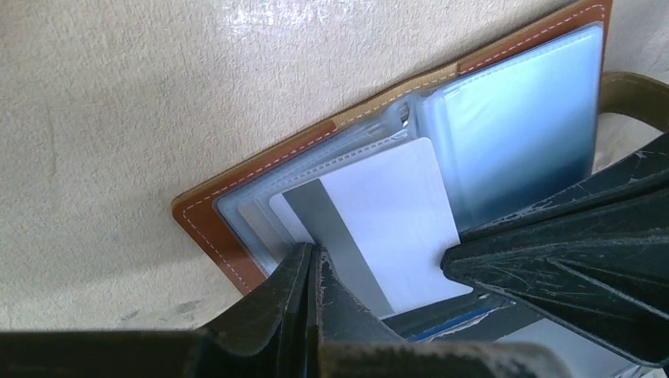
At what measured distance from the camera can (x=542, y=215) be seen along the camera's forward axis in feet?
0.471

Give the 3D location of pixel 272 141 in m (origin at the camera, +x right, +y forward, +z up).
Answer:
(-0.019, 0.127, 0.015)

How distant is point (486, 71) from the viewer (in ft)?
0.429

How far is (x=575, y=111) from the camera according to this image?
5.87 inches

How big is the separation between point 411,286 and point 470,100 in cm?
7.7

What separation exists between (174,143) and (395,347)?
0.098m

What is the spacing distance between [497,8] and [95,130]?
0.405ft

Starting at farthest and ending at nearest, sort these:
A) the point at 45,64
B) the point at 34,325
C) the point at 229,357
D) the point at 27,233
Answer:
the point at 34,325 → the point at 27,233 → the point at 45,64 → the point at 229,357

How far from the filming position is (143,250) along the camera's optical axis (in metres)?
0.132

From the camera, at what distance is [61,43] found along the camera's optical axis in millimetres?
89

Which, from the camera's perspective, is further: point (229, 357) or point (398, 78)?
point (398, 78)

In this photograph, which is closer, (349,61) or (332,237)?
(349,61)

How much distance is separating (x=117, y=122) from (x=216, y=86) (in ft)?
0.087

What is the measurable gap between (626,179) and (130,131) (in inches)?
5.95

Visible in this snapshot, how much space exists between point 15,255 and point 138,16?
0.077 m

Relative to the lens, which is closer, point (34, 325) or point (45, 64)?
point (45, 64)

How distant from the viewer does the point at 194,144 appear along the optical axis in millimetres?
117

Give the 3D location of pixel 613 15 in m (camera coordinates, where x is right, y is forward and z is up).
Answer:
(0.106, 0.154, 0.066)

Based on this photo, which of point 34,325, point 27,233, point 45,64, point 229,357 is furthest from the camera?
point 34,325

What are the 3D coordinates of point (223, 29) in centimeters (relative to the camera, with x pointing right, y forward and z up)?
(-2.7, 10.1, 3.9)

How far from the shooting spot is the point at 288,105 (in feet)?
0.398

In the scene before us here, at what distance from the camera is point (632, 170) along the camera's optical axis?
13.4 centimetres

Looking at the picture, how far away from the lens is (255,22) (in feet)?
0.337
